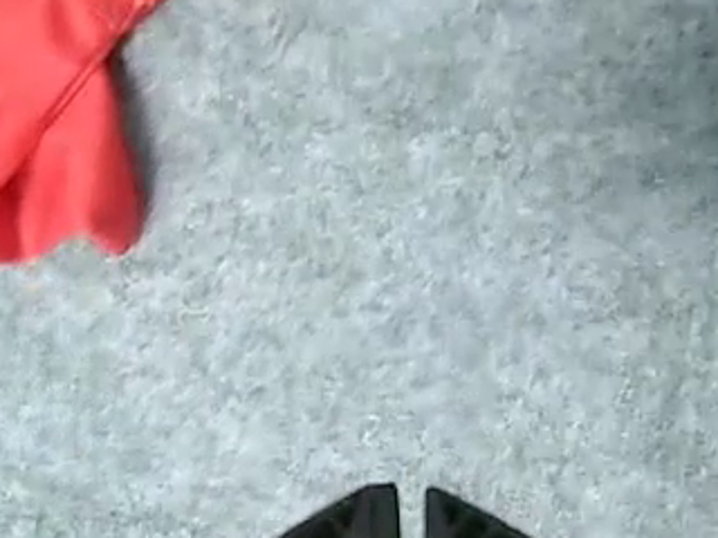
Input: What's the z-distance of the spot at pixel (236, 353) from the camera?
a) 0.112 m b) 0.232 m
Output: b
Input: What's the distance to the spot at pixel (613, 63) from the camera position?
a) 0.291 m b) 0.138 m c) 0.200 m
Output: c
Input: Please tell me the depth of the spot at pixel (521, 444) as seen from the camera.
a) 0.311 m b) 0.218 m
Output: b
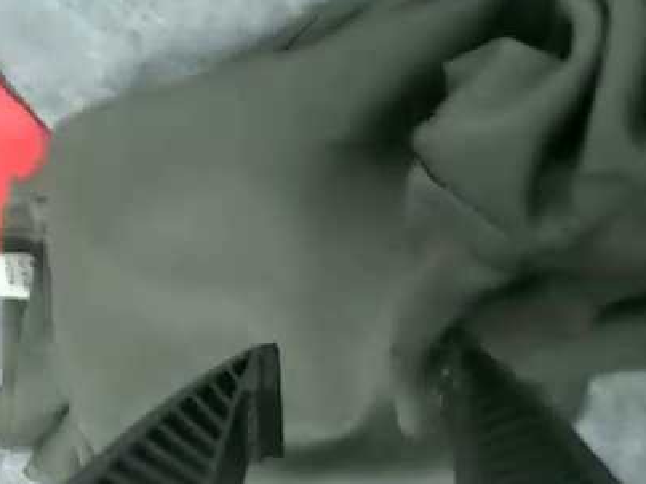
Input: What's the z-distance of the small white tag @ (8, 277) from the camera?
a) 0.253 m b) 0.555 m c) 0.053 m d) 0.116 m
Output: a
Input: What's the distance to the spot at pixel (43, 171) from the camera position?
a) 0.229 m b) 0.333 m
Output: a
Input: Please tell me the depth of the spot at pixel (574, 459) as seen from the camera.
a) 0.024 m b) 0.048 m c) 0.095 m
Output: c
